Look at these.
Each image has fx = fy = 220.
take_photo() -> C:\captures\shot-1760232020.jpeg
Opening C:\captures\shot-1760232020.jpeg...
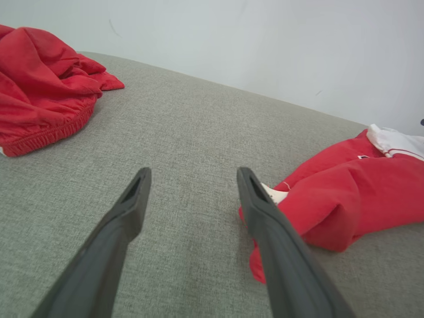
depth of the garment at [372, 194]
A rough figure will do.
206 mm
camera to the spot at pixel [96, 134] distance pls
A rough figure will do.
197 mm
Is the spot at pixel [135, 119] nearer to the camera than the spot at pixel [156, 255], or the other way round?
the spot at pixel [156, 255]
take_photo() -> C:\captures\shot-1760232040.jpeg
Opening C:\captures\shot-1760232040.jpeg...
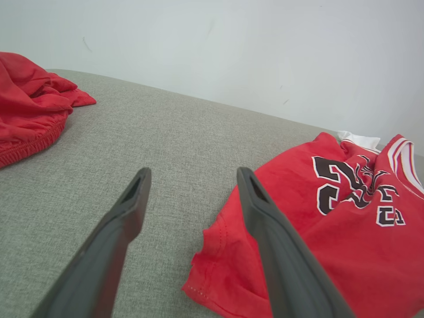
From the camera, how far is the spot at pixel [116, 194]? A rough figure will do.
183 mm
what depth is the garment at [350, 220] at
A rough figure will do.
219 mm
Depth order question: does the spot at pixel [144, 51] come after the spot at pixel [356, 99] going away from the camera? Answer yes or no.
no
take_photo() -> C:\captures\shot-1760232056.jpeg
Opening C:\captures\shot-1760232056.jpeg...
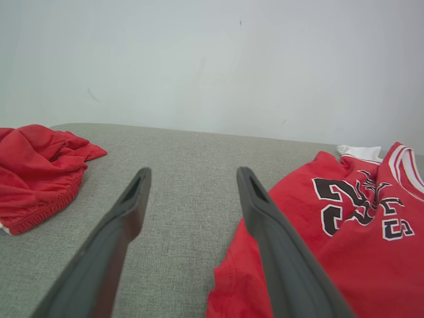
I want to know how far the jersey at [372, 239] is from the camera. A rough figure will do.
237 mm
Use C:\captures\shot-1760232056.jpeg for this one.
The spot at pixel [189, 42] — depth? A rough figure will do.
532 mm
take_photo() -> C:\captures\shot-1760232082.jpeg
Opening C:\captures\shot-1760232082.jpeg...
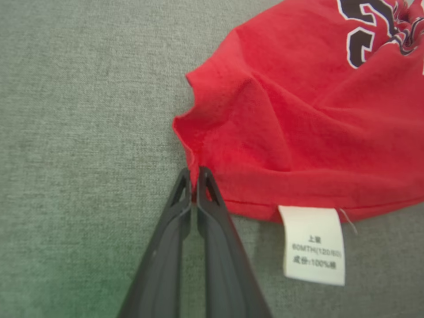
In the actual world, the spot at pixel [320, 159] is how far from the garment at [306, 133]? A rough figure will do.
16 mm
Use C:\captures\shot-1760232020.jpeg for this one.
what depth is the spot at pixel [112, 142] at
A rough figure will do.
196 mm
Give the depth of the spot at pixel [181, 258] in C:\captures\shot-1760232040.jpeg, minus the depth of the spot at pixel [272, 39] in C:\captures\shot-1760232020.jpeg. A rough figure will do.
-347 mm
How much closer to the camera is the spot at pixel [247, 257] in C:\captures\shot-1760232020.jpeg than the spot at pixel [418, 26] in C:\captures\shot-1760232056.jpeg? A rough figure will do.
405 mm
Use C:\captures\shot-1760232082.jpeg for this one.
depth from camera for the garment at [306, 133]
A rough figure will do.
120 mm
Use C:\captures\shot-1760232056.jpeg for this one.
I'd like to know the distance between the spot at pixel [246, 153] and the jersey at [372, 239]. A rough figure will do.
204 mm
